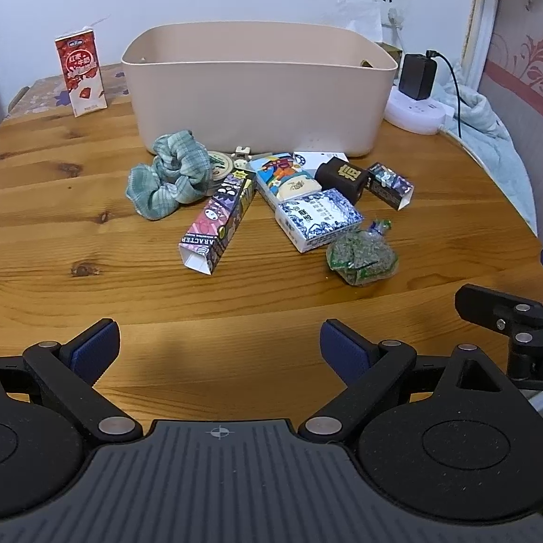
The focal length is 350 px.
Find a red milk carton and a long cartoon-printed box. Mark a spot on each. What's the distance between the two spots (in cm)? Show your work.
Red milk carton: at (76, 49), depth: about 41.5 cm
Long cartoon-printed box: at (207, 238), depth: about 27.2 cm
Gap in the image plane: about 33.3 cm
Depth gap = 41.5 - 27.2 = 14.3 cm
Straight-line distance = sqrt(gap in the image plane^2 + depth gap^2) = sqrt(33.3^2 + 14.3^2) = 36.2 cm
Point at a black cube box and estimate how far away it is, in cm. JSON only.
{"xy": [337, 174], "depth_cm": 31.4}
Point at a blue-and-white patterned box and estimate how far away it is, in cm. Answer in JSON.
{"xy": [316, 219], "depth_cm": 28.5}
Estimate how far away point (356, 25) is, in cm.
53.0
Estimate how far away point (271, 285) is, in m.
0.269
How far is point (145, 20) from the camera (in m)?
0.605
